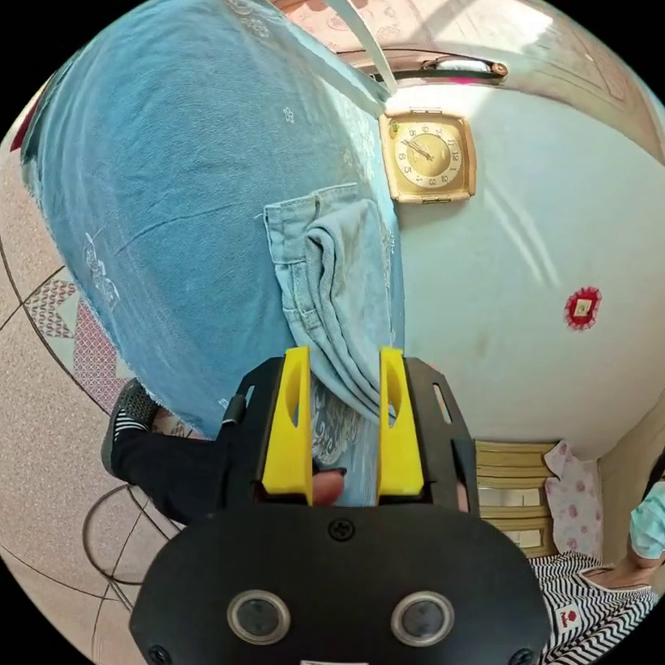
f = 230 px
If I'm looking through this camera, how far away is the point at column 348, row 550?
That's 3.7 cm.
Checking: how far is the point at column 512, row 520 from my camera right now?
Around 120.0 cm.
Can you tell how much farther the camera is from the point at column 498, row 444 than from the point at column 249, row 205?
by 158.6 cm
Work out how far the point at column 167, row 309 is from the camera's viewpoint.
Roughly 17.8 cm.
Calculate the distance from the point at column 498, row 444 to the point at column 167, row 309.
Best guess: 273.8 cm.
